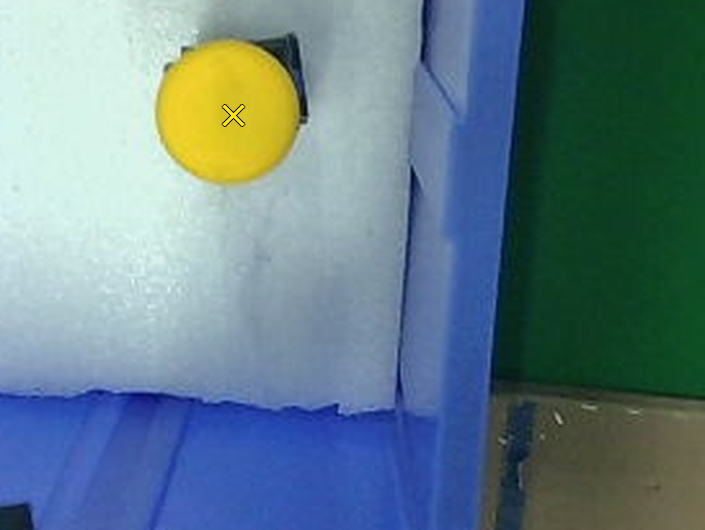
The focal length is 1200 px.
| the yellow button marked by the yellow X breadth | 3.9 centimeters |
